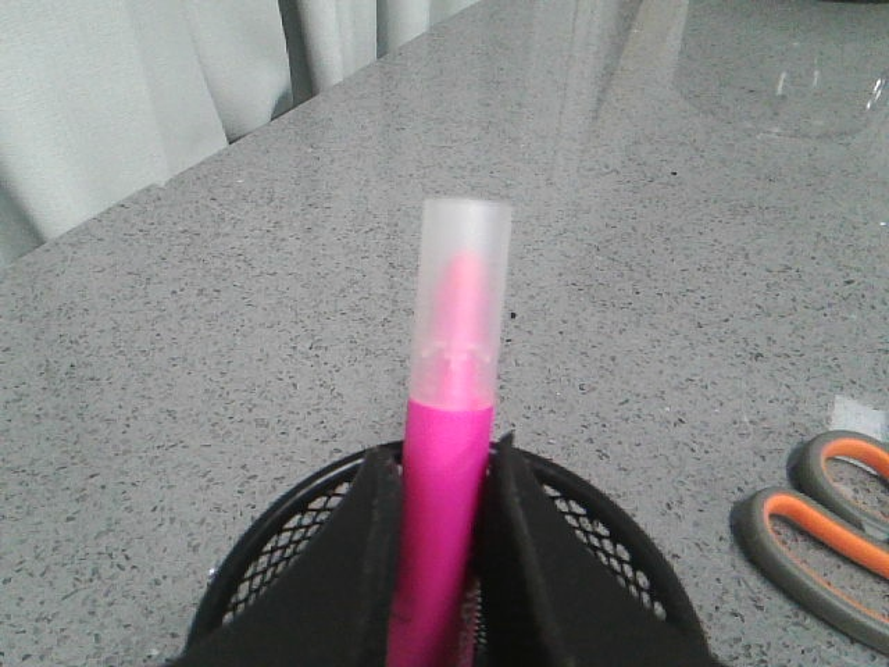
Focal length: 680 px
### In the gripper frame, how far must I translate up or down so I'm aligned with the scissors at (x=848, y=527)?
down: 81 millimeters

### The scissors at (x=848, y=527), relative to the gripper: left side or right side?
right

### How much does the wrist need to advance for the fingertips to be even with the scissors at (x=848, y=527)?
approximately 95 millimeters

